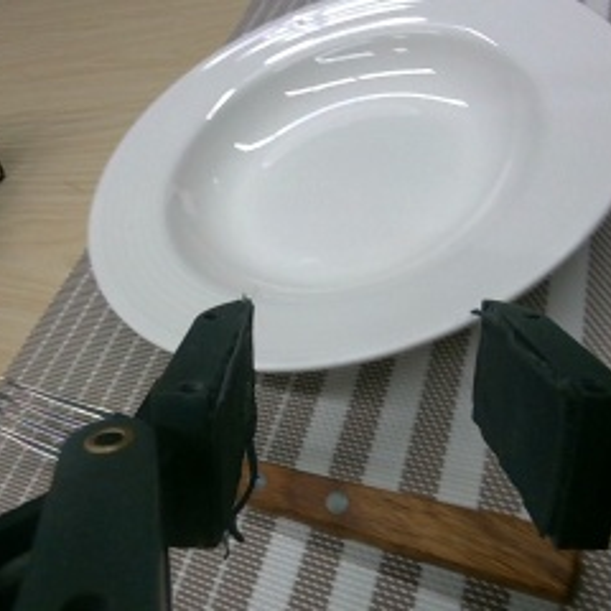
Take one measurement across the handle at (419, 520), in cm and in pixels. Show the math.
True size ≈ 1.6 cm
Opposite edges: (409, 555), (427, 496)
Apparent size = √((427 - 409)² + (555 - 496)²) = 62 px
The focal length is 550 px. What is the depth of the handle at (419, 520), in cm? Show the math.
Depth = focal length · true size / apparent size = 550 · 1.6 / 62 = 14.2 cm
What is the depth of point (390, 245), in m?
0.211
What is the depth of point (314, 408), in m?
0.188
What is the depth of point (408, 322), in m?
0.156
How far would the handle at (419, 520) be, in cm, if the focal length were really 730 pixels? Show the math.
Depth = focal length · true size / apparent size = 730 · 1.6 / 62 = 18.8 cm
